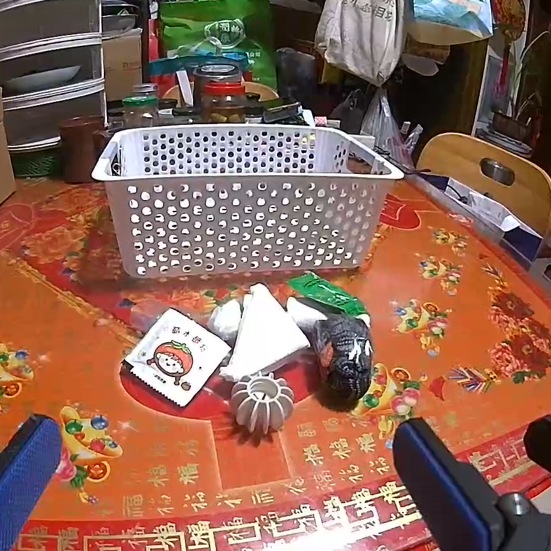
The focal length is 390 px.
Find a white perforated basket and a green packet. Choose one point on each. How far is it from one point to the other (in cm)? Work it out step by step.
White perforated basket: at (207, 197), depth ≈ 34.2 cm
Green packet: at (309, 283), depth ≈ 36.5 cm
Difference in the image plane ≈ 12.3 cm
Depth difference = 36.5 - 34.2 = 2.3 cm
Total distance = sqrt(difference in the image plane^2 + depth difference^2) = sqrt(12.3^2 + 2.3^2) = 12.5 cm
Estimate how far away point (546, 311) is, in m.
0.394
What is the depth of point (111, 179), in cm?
32.2
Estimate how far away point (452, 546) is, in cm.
6.6
